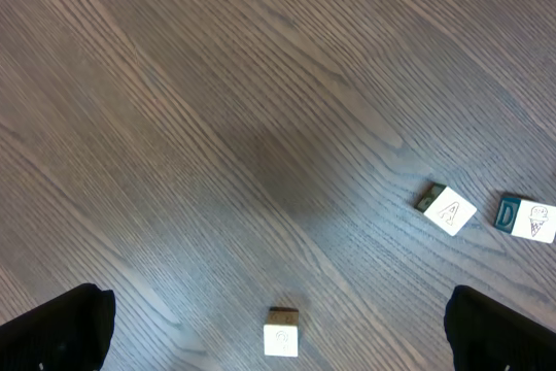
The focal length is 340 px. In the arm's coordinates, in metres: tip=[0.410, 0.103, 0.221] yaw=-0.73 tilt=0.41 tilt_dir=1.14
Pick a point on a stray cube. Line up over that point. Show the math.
Stray cube: at (280, 328)
Going straight down, the gripper lands at: (296, 206)
Gap right in the picture ~ -0.011 m
Gap up in the picture ~ -0.108 m
Picture right, in the arm's axes = (cos(yaw), sin(yaw)) = (cos(-0.73), sin(-0.73)) = (0.745, -0.667)
Picture up, in the arm's axes = (-sin(yaw), cos(yaw)) = (0.667, 0.745)
Move = gap right * picture right + gap up * picture up = -0.011 * (0.745, -0.667) + (-0.108) * (0.667, 0.745) = (-0.080, -0.073) m
Goal = tip + move = (0.410, 0.103) + (-0.080, -0.073) = (0.330, 0.030) m
Length of the move = sqrt((-0.080)**2 + (-0.073)**2) = 0.108 m
Lined up before moving (within 0.02 m)? 0.108 >= 0.02, so no
